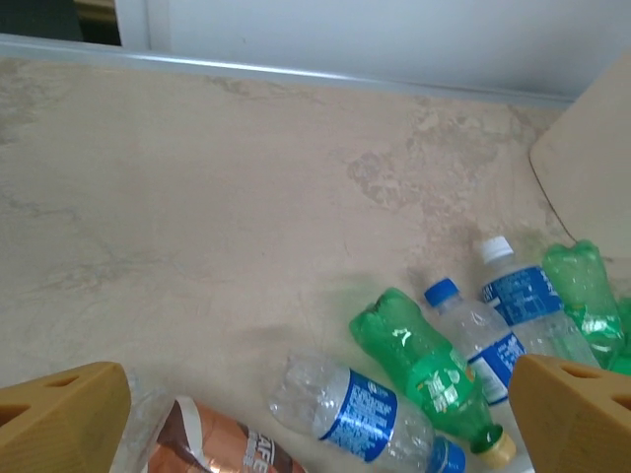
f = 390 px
farther target (pixel (393, 307), pixel (106, 143)): Pixel (106, 143)
depth to pixel (53, 80): 0.406m
pixel (593, 384) depth from viewpoint: 0.072m
pixel (78, 196) depth from viewpoint: 0.351m
more remote of pixel (585, 80) and pixel (589, 254): Pixel (585, 80)
real distance pixel (589, 254) to pixel (53, 80): 0.599m
